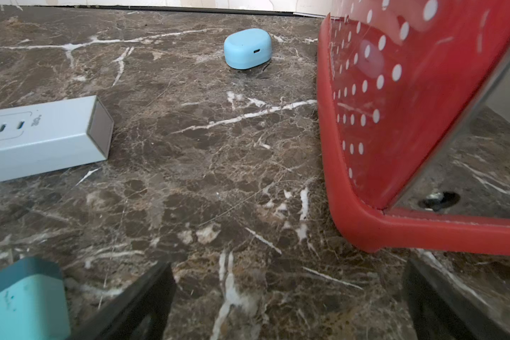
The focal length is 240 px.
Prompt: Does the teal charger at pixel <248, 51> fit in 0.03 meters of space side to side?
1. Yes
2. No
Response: 2. No

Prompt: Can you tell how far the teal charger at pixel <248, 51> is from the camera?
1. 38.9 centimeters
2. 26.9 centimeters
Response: 2. 26.9 centimeters

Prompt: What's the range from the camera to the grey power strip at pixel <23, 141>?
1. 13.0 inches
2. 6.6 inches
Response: 2. 6.6 inches

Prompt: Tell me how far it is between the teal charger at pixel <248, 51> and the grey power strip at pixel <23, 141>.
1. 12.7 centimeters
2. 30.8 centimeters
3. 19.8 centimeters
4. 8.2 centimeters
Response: 3. 19.8 centimeters

